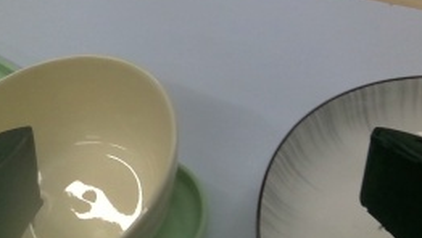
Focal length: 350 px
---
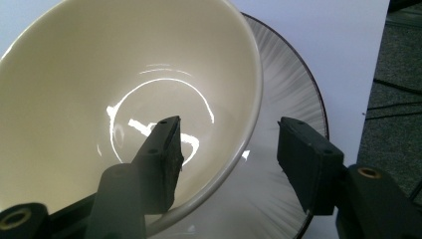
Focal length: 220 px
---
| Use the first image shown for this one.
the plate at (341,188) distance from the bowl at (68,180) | 15.3 cm |
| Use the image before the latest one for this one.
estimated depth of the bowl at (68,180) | 20.3 cm |
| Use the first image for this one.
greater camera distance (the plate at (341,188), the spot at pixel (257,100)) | the spot at pixel (257,100) |
